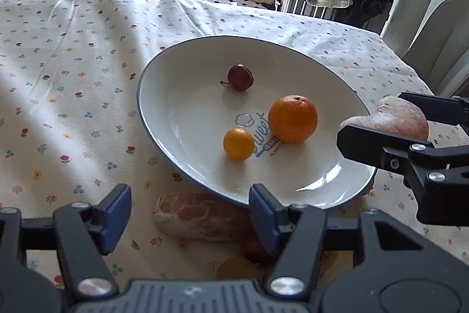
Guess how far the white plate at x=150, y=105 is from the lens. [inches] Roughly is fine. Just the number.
10

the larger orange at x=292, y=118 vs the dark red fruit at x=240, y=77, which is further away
dark red fruit

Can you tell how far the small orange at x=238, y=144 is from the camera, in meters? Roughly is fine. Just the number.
0.24

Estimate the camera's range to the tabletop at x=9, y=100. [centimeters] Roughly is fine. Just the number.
25

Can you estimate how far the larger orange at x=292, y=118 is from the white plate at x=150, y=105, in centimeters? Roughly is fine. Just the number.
11

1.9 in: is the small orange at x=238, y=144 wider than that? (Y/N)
N

